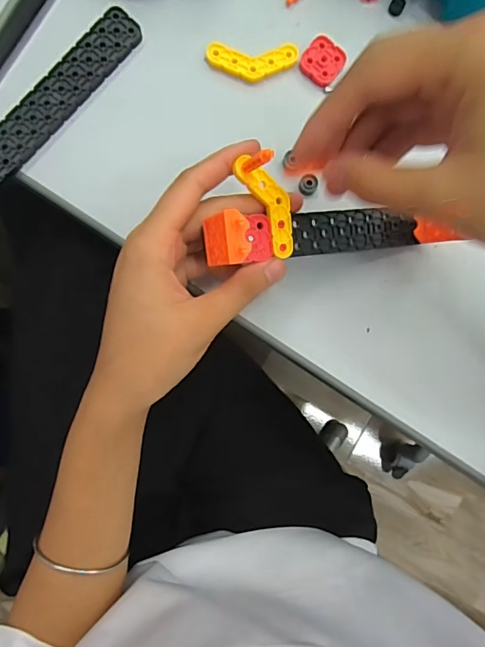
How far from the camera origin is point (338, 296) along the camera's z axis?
0.308 metres

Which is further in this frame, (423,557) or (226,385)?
(423,557)

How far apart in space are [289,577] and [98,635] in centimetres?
13.8

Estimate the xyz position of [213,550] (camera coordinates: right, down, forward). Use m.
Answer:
(-0.024, 0.192, 0.369)

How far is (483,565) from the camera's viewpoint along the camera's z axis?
3.013 feet

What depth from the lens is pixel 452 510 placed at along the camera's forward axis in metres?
0.916

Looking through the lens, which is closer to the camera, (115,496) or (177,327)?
(177,327)

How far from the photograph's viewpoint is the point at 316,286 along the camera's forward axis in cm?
30.7

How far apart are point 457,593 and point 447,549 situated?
0.363ft

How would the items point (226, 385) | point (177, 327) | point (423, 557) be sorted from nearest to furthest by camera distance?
point (177, 327) < point (226, 385) < point (423, 557)

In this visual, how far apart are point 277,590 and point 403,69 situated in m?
0.323

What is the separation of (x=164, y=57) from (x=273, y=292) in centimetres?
16.5

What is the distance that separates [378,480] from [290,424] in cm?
55.1

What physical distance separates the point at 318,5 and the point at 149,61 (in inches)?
4.60

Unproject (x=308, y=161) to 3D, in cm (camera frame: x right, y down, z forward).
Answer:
(3.2, -7.6, 22.5)

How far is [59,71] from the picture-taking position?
302 millimetres

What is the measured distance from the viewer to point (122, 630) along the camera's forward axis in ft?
0.881

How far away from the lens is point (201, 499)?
42.5 centimetres

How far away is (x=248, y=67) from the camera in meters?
0.309

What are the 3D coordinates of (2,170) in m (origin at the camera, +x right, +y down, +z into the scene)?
(-0.150, -0.095, 0.297)

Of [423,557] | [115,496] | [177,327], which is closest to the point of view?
[177,327]

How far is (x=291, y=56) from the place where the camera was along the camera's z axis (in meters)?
0.310
